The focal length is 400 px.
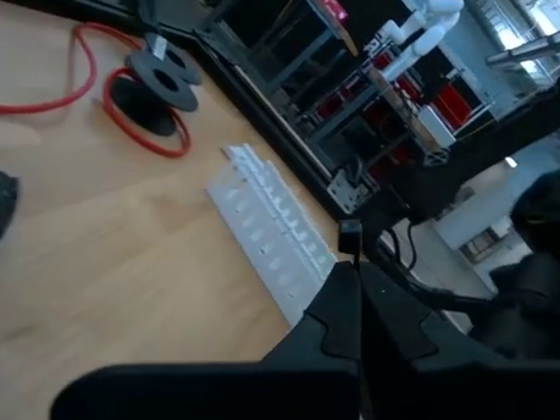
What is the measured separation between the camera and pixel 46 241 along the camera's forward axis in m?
0.207

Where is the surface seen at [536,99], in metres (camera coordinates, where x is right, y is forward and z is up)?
(0.302, 0.435, 0.131)

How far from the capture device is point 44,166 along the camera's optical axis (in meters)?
0.237

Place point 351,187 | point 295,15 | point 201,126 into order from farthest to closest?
1. point 295,15
2. point 351,187
3. point 201,126

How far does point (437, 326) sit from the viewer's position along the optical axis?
0.067 m

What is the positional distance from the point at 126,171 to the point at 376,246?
1.277 feet

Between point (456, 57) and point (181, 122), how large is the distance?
3.816 m

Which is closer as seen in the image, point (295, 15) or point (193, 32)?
point (193, 32)

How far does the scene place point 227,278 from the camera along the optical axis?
11.64 inches

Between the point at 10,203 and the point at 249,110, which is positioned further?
the point at 249,110

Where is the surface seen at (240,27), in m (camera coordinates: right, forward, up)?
(-0.303, 3.194, 1.451)

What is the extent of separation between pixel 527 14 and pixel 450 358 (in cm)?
452.4

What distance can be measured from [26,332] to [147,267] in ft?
0.256

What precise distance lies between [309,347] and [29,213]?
19.7 centimetres

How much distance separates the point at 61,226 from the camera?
0.716 ft

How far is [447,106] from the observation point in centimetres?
335.8

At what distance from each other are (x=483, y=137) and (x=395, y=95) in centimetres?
198.5

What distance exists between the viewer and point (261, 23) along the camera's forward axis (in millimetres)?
3156

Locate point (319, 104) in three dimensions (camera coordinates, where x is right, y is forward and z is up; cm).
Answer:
(31.9, 316.8, 84.8)

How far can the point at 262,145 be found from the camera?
55.1cm

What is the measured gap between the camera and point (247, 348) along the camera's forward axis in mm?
260

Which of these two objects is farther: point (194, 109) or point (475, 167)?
point (475, 167)

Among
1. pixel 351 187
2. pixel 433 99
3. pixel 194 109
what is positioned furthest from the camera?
pixel 433 99
